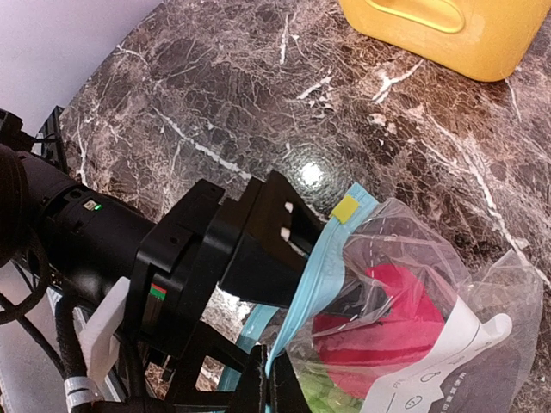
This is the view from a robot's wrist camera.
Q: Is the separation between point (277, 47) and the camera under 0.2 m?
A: Nope.
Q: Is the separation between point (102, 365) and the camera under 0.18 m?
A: Yep.
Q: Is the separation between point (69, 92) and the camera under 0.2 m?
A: Nope.
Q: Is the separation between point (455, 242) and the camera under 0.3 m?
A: Yep.
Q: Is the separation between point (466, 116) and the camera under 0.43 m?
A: Yep.
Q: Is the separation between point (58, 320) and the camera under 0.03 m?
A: Nope.
